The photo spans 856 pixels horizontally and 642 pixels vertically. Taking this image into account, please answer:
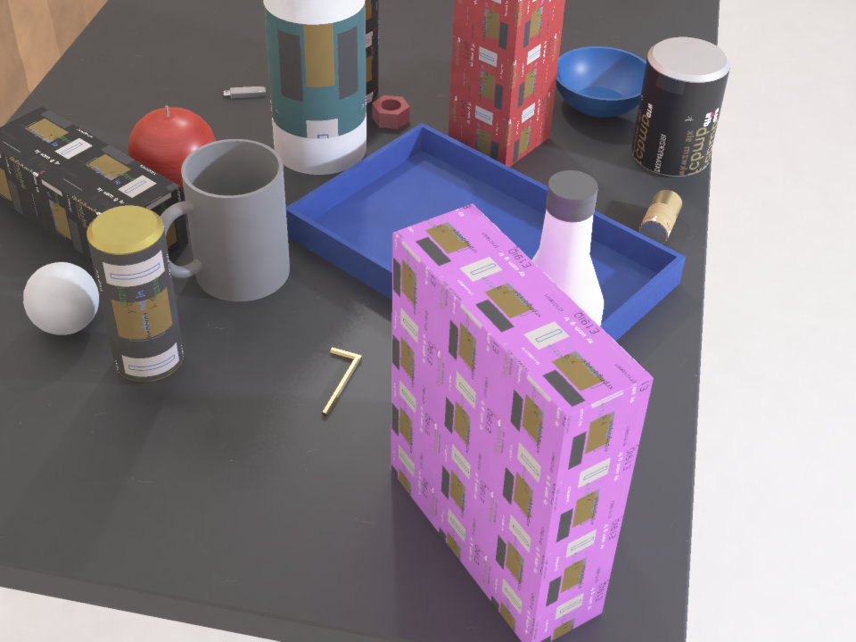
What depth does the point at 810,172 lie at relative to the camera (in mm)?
2743

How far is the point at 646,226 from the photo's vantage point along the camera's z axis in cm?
104.3

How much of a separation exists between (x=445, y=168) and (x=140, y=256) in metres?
0.38

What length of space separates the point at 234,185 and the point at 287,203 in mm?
92

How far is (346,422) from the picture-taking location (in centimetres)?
89.3

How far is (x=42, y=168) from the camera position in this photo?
3.312ft

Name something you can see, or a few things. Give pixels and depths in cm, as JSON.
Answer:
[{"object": "mug", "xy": [234, 225], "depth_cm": 93.3}, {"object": "box", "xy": [77, 179], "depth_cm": 100.0}]

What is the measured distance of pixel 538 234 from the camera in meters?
1.06

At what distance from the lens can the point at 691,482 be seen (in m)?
0.86

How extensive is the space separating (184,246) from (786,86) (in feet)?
7.62

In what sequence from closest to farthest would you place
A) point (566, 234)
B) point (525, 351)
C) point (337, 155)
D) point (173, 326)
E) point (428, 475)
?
1. point (525, 351)
2. point (566, 234)
3. point (428, 475)
4. point (173, 326)
5. point (337, 155)

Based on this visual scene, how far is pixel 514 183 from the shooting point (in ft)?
3.56

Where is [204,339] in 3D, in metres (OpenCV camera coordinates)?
(-0.177, 0.014, 0.953)

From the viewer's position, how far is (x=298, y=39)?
3.359 ft

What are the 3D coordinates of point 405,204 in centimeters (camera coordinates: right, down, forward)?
(-2.0, -10.5, 108.3)

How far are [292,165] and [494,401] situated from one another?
51.3 centimetres

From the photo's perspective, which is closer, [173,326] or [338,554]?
[338,554]

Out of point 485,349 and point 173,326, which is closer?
point 485,349
